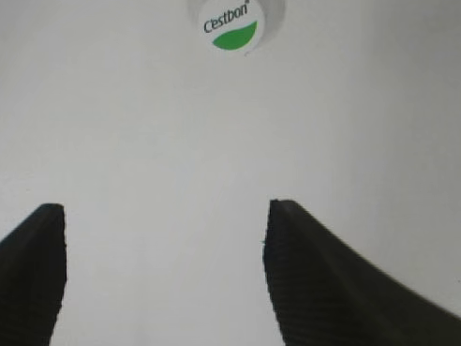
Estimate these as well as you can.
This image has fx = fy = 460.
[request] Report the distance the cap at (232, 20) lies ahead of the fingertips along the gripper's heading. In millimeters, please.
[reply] 109 millimeters
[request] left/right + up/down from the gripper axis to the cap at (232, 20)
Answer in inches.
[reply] right 1.3 inches, then up 1.4 inches
